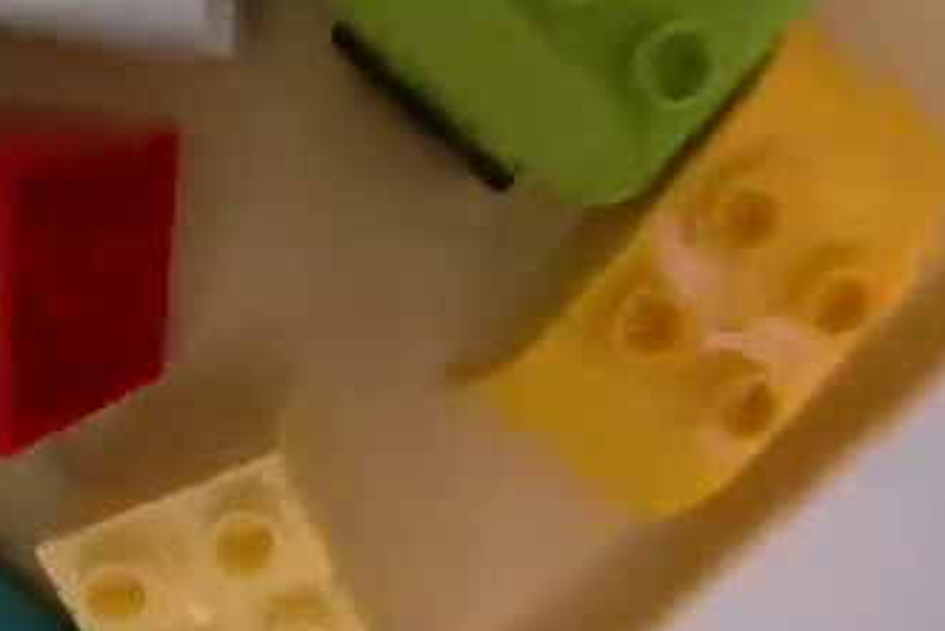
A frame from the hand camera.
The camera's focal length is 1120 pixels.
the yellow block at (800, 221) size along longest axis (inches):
2.4
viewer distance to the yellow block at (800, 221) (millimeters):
135
